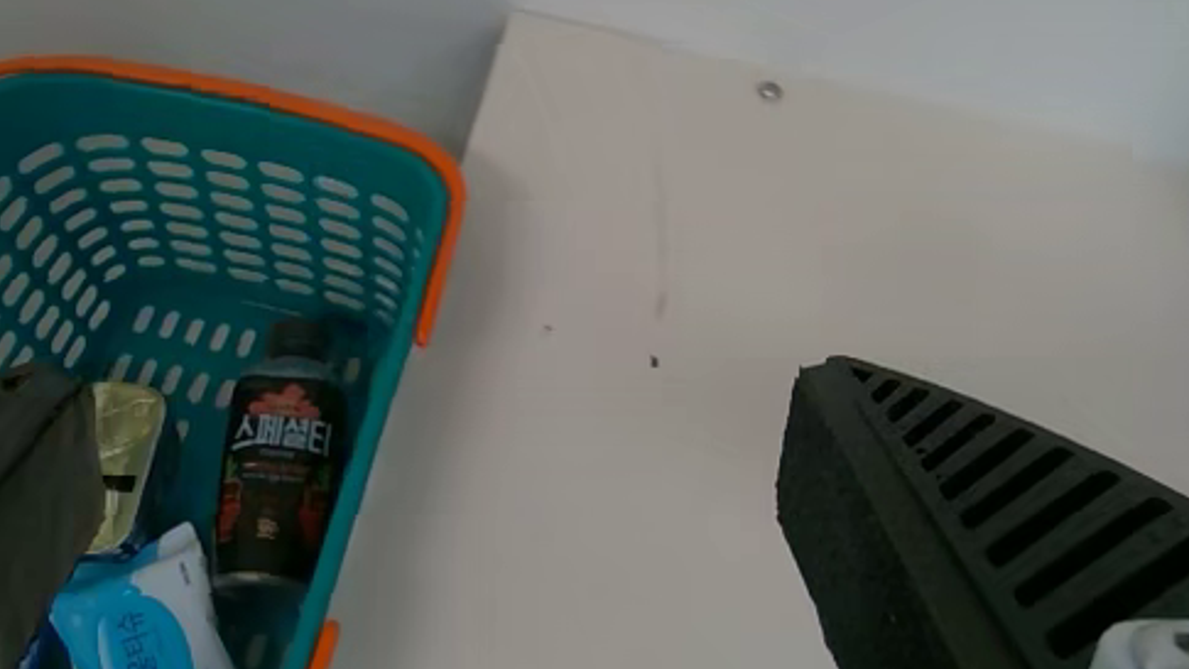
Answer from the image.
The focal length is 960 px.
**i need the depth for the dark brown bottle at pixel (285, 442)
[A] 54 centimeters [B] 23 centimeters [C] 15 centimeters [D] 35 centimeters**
A

